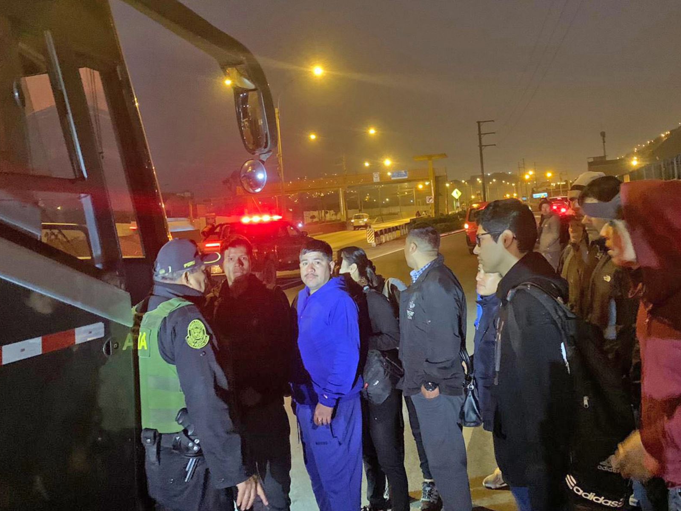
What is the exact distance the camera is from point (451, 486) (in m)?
3.10

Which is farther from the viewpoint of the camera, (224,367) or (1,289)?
(224,367)

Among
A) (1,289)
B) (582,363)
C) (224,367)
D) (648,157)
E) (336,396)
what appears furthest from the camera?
(648,157)

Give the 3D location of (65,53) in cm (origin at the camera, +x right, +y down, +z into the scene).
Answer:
(-129, -94, 224)

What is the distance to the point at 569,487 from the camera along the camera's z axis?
6.50 ft

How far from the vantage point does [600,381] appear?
1.91 metres

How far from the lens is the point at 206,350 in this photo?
2.27m

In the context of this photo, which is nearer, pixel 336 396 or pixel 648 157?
pixel 336 396

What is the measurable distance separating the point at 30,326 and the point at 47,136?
0.92 metres

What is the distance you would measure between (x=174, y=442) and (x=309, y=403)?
114cm

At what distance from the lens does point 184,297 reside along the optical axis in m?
2.50

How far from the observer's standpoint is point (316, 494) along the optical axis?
3.27m

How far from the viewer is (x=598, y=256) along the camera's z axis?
4265 millimetres

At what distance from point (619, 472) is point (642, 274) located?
0.82 metres

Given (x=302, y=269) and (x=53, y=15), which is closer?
(x=53, y=15)

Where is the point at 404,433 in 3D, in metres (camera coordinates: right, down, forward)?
(0.65, 1.79, 4.68)

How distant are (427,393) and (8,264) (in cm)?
242

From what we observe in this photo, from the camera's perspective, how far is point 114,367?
2.08 metres

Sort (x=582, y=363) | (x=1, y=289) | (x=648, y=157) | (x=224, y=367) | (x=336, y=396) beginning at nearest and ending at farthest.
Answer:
(x=1, y=289) → (x=582, y=363) → (x=224, y=367) → (x=336, y=396) → (x=648, y=157)

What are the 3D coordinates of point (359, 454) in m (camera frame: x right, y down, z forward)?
(0.14, 1.38, 3.26)

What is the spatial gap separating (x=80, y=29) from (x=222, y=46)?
3.42ft

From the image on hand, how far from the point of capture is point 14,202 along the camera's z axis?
1.82m

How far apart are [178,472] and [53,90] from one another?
1.89 m
